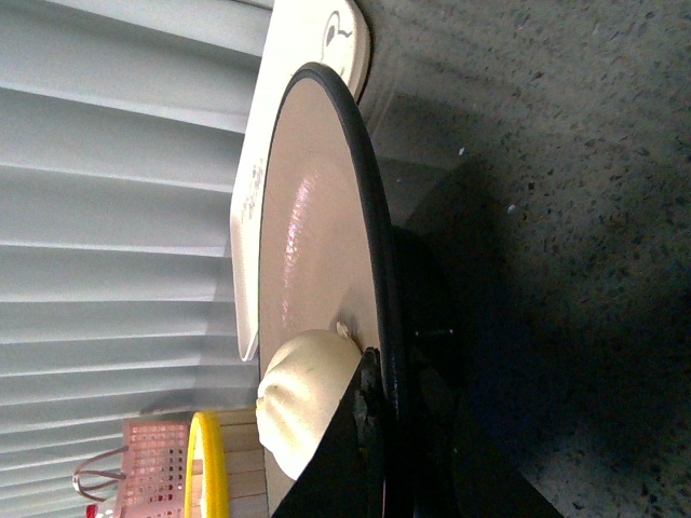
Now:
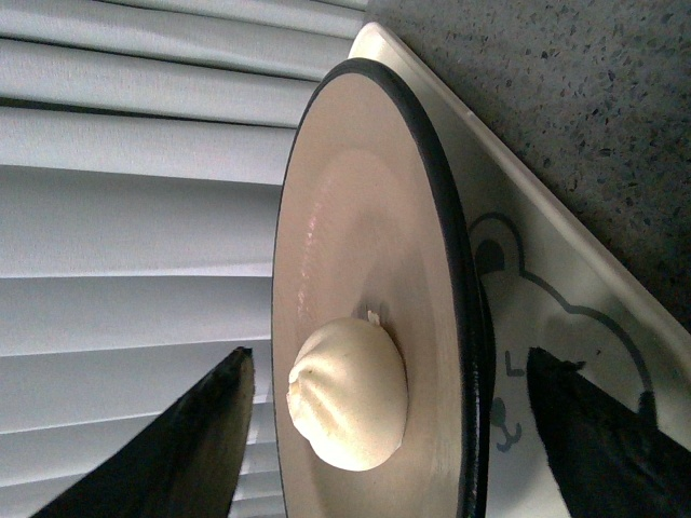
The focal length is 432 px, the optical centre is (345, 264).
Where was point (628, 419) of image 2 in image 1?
on the gripper
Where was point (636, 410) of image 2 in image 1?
on the gripper
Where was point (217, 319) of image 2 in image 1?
[188, 164]
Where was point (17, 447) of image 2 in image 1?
[20, 267]
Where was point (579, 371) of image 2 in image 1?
on the gripper
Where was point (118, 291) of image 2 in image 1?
[114, 128]
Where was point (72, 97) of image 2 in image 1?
out of view
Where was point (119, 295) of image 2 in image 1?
[114, 131]
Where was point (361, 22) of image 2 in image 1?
out of view
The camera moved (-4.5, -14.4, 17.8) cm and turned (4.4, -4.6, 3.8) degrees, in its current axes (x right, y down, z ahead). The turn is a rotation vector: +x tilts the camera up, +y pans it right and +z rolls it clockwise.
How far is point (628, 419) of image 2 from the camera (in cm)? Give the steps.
In image 1: it moves with the camera, so can't triangulate
Estimated depth ≈ 7.3 cm
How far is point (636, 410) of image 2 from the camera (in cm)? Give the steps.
In image 1: it moves with the camera, so can't triangulate
Estimated depth ≈ 9.6 cm
